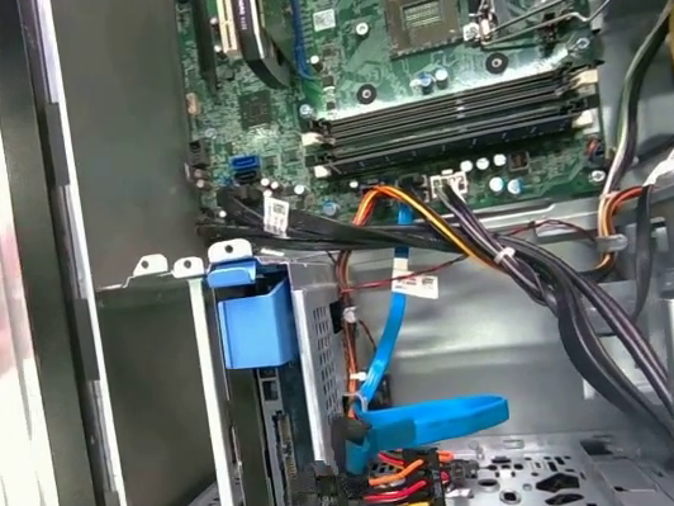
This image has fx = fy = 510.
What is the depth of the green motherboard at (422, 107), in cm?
30.2
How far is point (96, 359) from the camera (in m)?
0.194
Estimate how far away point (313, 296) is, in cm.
21.2
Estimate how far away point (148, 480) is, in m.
0.240
